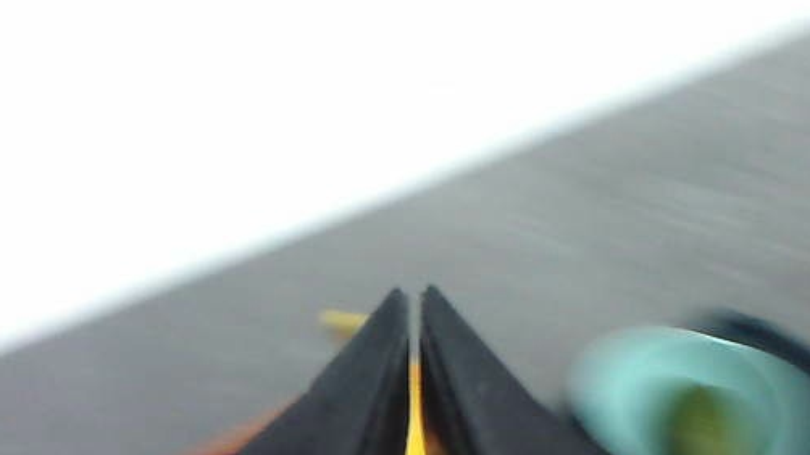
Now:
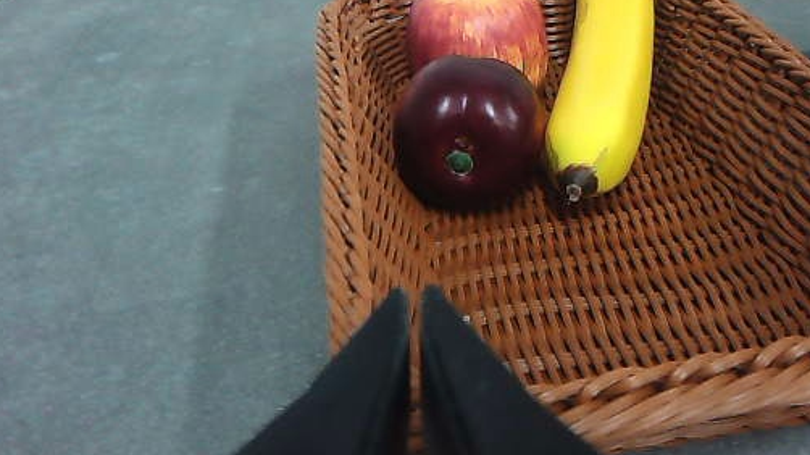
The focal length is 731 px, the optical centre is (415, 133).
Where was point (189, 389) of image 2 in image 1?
out of view
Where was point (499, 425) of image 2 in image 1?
on the gripper
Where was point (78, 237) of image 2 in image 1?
out of view
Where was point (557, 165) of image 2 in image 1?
out of view
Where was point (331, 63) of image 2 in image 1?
out of view
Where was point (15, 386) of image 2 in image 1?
out of view
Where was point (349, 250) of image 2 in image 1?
out of view
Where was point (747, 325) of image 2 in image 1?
out of view
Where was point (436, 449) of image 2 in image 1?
on the gripper
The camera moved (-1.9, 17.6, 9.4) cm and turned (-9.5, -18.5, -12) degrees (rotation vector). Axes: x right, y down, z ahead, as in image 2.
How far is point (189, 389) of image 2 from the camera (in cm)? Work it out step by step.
Same point in image 1: out of view, so can't triangulate
Depth ≈ 26.5 cm
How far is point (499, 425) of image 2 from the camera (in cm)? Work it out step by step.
Same point in image 1: it moves with the camera, so can't triangulate
Depth ≈ 7.9 cm
